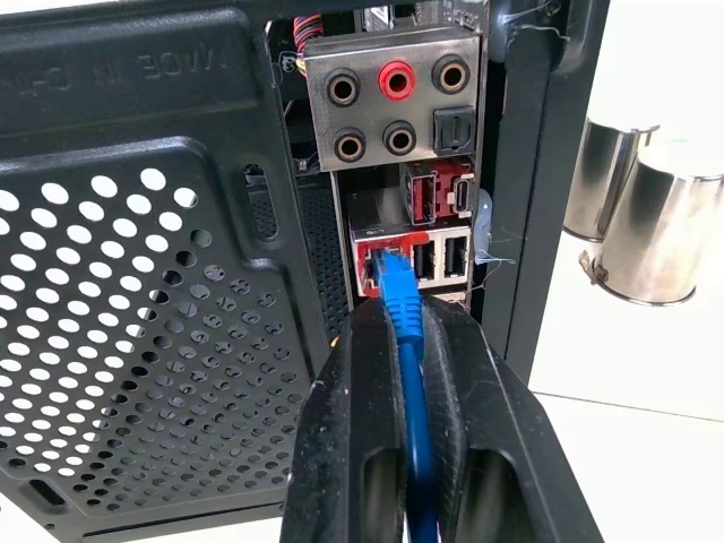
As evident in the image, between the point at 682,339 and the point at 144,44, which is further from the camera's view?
the point at 682,339

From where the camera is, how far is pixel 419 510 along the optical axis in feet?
0.22

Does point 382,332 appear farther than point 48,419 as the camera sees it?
No

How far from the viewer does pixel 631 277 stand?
28.0 cm

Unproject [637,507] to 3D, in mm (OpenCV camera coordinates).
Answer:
(115, 97, 180)

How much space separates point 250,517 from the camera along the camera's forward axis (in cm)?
19.2

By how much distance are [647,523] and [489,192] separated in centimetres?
16.0

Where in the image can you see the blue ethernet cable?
(402, 299)

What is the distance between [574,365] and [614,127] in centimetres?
17.0

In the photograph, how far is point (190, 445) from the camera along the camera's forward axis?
0.16 m

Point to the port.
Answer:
(379,264)

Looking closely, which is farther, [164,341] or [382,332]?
[164,341]

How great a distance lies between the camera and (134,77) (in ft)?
0.28

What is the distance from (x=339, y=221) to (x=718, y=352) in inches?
9.67

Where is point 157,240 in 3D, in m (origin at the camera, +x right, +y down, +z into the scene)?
(-0.048, -0.007, 0.108)

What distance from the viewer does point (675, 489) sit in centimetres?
18.5

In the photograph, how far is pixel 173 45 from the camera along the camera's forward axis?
0.08 meters

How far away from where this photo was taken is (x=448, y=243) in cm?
11.9

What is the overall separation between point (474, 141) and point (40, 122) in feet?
0.30
